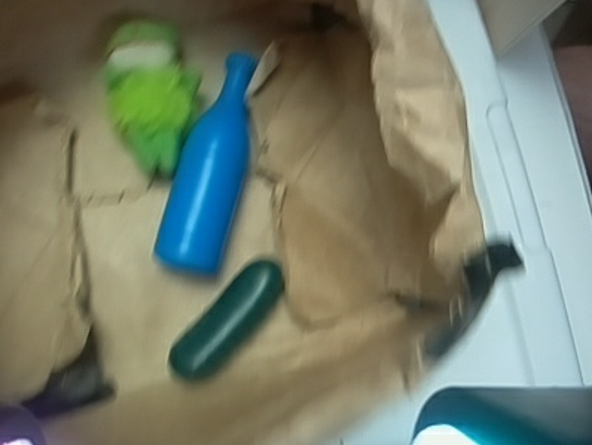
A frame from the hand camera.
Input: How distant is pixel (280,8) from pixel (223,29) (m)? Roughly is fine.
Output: About 0.03 metres.
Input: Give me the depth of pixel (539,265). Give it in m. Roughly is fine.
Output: About 0.28 metres.
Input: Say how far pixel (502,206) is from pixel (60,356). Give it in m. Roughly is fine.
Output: About 0.24 metres.
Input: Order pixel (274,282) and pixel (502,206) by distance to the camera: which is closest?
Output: Pixel (274,282).
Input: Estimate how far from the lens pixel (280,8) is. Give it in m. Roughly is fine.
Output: About 0.27 metres.
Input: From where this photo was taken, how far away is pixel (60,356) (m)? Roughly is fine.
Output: About 0.22 metres.
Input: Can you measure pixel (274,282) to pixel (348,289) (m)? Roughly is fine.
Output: About 0.04 metres.
